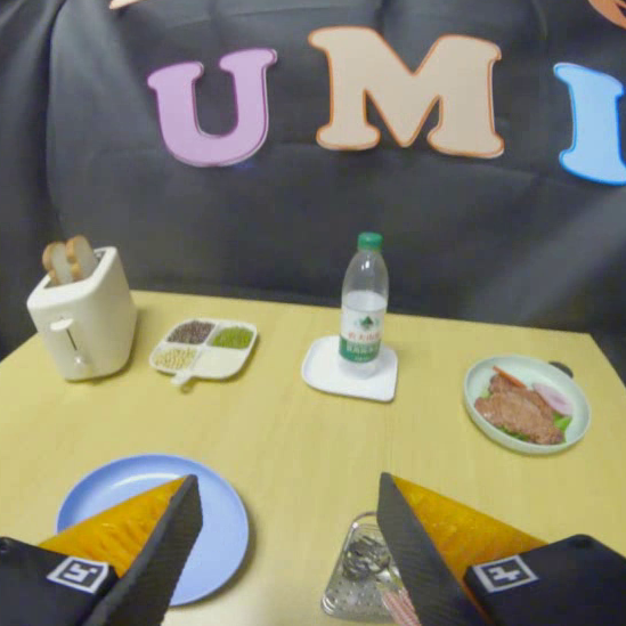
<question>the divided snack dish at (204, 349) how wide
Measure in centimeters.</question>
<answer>Roughly 18.0 cm.</answer>
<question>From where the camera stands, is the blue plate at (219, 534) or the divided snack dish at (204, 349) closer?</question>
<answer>The blue plate, it seems.</answer>
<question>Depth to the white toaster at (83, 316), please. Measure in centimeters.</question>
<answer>It's about 47.6 cm away.</answer>
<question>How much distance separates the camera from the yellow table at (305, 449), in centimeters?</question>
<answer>It's 42.7 cm away.</answer>
